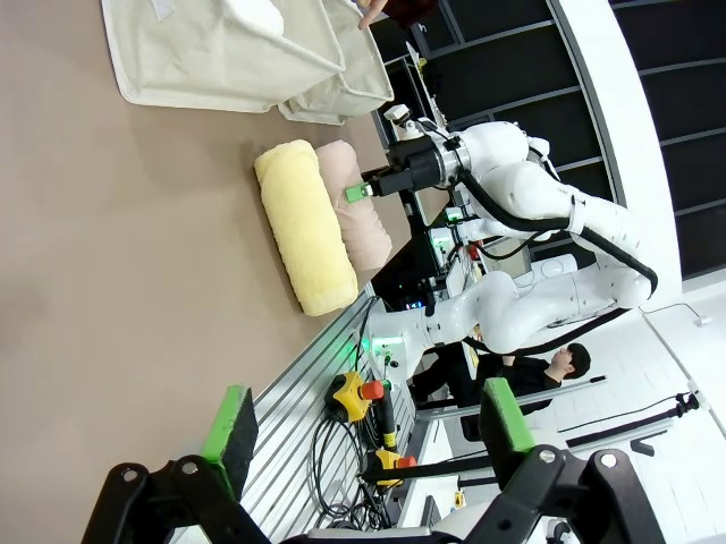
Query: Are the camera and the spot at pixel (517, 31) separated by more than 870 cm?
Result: No.
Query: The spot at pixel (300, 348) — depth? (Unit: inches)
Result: The spot at pixel (300, 348) sits about 19 in away.
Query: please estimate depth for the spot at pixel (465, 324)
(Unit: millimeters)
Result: Approximately 971 mm.
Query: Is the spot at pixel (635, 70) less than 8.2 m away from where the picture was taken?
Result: Yes.
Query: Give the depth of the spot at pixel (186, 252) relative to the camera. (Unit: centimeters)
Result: Its depth is about 36 cm.
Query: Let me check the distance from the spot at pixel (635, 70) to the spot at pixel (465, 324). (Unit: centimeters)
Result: Somewhere around 457 cm.
